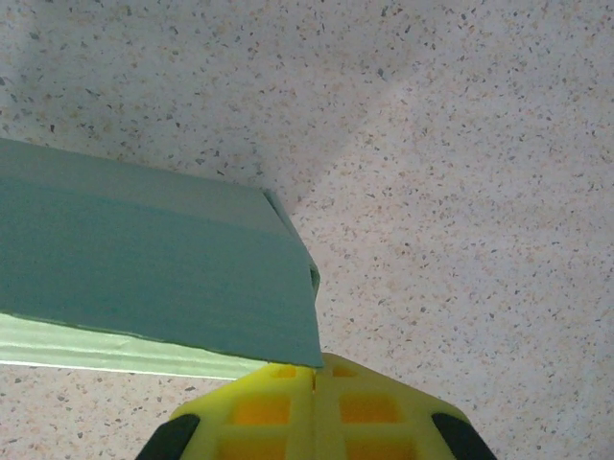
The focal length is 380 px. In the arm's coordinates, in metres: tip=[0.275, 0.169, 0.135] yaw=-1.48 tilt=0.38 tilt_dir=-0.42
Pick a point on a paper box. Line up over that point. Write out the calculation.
Paper box: pixel (144, 259)
Where the gripper would land: (270, 268)
Error right in the picture ≈ -0.038 m
Error up in the picture ≈ 0.031 m
Picture right, in the arm's axes = (cos(yaw), sin(yaw)) = (cos(-1.48), sin(-1.48)) = (0.091, -0.996)
Picture up, in the arm's axes = (-sin(yaw), cos(yaw)) = (0.996, 0.091)
Move = error right × picture right + error up × picture up = -0.038 × (0.091, -0.996) + 0.031 × (0.996, 0.091) = (0.027, 0.041) m
Goal = tip + move = (0.275, 0.169) + (0.027, 0.041) = (0.302, 0.210) m
Distance to move = √(0.027² + 0.041²) = 0.049 m
Lined up to begin with (within 0.02 m)? 0.049 ≥ 0.02, so no
